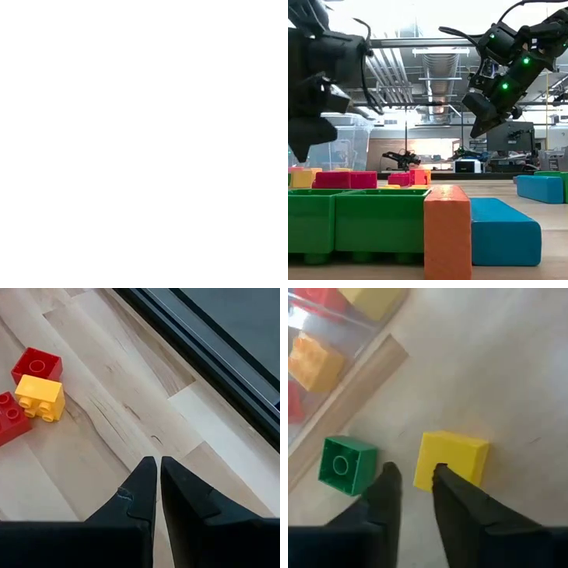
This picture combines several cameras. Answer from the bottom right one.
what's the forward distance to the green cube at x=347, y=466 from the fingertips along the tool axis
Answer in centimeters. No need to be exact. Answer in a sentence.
Measured along the approach axis, the fingertips are short of the green cube at x=347, y=466 by 5 cm.
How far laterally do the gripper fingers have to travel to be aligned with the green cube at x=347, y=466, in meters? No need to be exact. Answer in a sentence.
The horizontal offset in the image from the tool tip to the green cube at x=347, y=466 is 0.04 m to the left.
